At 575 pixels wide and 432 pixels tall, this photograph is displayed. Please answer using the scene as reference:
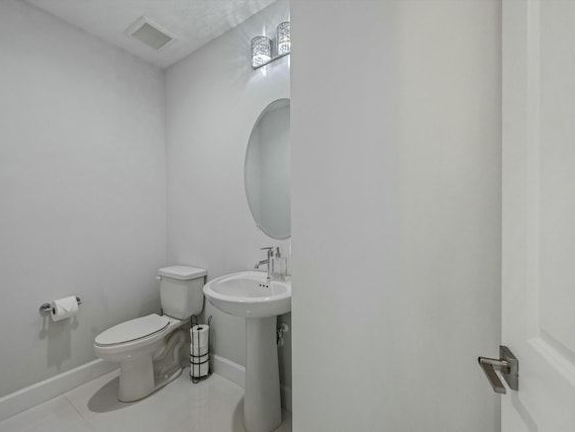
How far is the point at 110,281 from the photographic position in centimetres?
199

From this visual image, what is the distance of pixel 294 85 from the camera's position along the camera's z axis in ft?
3.38

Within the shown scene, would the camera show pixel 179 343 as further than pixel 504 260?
Yes

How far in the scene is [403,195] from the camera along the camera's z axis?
764 mm

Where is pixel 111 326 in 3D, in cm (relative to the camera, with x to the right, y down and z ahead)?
(-142, 88, 198)

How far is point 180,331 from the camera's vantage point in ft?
6.91

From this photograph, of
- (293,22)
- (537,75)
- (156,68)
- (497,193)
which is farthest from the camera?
(156,68)

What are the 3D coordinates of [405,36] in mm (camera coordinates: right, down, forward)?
(340, -519, 751)

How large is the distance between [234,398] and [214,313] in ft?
1.93

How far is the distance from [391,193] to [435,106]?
26cm

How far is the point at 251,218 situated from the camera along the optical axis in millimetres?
1816

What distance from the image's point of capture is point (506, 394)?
1.68 ft

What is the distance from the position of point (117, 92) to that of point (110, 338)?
1886 mm

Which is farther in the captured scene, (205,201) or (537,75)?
(205,201)

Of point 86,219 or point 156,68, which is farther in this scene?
point 156,68

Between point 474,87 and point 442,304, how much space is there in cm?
57

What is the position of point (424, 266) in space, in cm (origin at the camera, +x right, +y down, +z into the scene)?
(38, 14, 73)

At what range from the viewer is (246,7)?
171 centimetres

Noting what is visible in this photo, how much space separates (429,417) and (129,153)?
8.20ft

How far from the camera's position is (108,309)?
1.97m

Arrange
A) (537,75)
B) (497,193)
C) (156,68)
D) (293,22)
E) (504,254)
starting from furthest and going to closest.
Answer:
(156,68) → (293,22) → (497,193) → (504,254) → (537,75)

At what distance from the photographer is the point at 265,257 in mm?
1771

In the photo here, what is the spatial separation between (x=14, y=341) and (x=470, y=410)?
2385 mm
